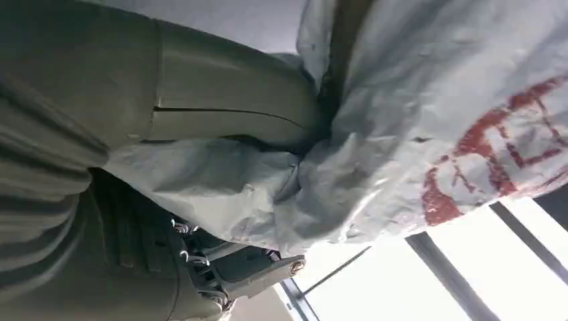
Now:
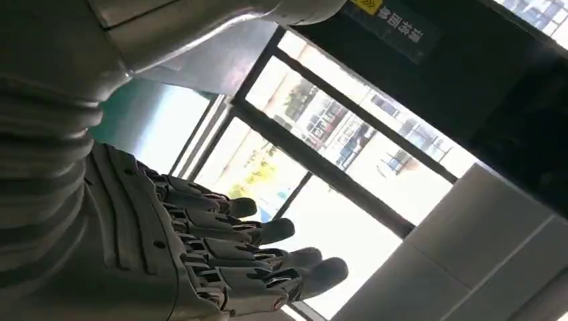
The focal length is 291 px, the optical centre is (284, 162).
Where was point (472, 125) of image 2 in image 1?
out of view
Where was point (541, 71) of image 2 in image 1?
out of view
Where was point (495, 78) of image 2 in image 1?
out of view
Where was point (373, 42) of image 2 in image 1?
out of view
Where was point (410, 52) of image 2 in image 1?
out of view
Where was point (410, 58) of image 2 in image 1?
out of view
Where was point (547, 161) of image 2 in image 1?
out of view
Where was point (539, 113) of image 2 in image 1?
out of view
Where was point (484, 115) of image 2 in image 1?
out of view
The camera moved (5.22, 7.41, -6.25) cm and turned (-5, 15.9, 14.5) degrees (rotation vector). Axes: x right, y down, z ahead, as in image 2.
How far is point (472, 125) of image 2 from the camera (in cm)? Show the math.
Match in image 1: out of view, so can't triangulate
Depth by eye ≈ 34.1 cm
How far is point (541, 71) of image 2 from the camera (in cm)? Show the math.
Match in image 1: out of view, so can't triangulate
Depth by eye ≈ 31.8 cm
